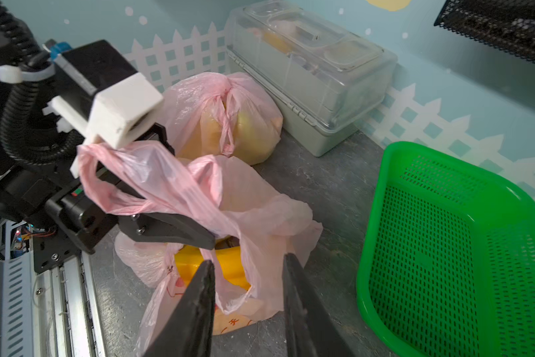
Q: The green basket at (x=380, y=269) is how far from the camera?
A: 16.6 in
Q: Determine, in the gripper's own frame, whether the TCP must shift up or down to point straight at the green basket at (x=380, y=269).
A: down
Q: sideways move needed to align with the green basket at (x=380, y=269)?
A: right 10.0 in
